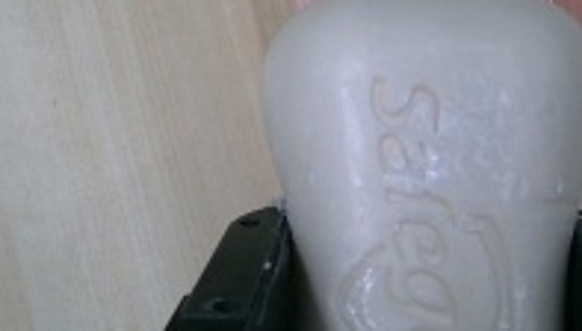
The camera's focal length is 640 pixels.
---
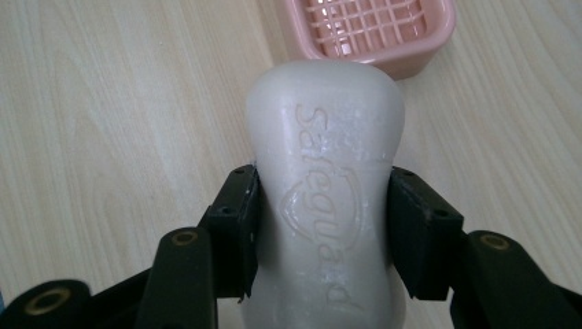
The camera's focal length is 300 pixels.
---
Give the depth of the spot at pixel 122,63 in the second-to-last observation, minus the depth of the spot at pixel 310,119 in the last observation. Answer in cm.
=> 13.3 centimetres
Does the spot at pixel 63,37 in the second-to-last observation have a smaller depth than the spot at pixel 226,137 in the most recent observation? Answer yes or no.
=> no
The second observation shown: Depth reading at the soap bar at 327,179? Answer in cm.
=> 6.9 centimetres
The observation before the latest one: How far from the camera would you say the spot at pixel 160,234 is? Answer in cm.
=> 19.4 centimetres
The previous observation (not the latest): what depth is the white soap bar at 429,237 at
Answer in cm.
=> 6.7 centimetres
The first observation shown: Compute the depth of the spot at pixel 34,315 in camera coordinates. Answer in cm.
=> 19.3 centimetres
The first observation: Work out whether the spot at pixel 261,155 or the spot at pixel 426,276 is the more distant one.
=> the spot at pixel 261,155
